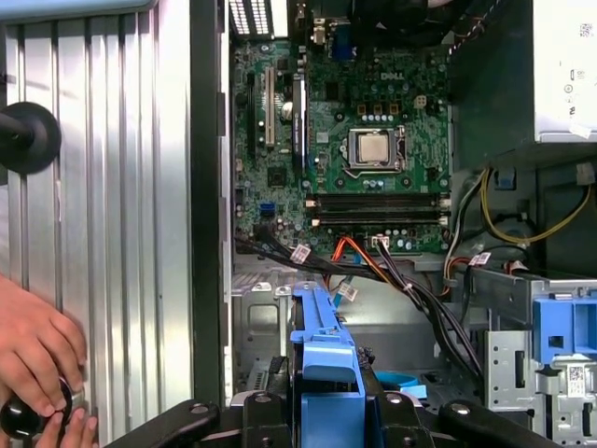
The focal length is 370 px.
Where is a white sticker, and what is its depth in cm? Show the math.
Position in the image: (576, 389)
Opposite edges: (576, 366), (576, 397)
Size in the image = 397 - 366 = 31 px
Actual size ~ 2.4 cm
Depth = focal length * actual size / size in the image = 370 * 2.4 / 31 = 28.6 cm
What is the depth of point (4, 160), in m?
0.425
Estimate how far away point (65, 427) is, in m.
0.411
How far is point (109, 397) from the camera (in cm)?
43.4
